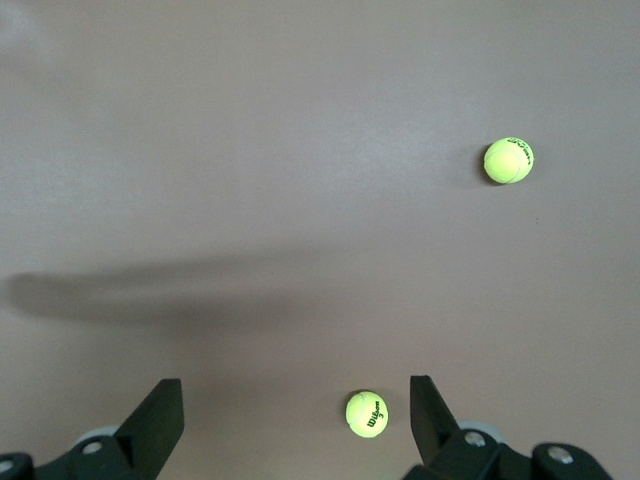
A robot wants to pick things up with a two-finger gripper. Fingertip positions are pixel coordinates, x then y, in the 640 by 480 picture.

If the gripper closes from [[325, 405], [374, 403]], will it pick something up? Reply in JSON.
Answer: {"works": false, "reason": "finger_hits_object"}

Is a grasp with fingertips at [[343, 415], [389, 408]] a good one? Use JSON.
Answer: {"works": true}

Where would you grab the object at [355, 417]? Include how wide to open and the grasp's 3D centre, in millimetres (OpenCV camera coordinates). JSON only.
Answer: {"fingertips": [[340, 415], [392, 408]], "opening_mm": 85, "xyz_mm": [71, 276, 625]}

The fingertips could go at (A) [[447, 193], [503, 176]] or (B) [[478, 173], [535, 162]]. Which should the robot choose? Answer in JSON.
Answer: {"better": "B", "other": "finger_hits_object"}

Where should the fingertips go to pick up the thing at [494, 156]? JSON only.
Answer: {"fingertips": [[501, 132], [508, 189]]}

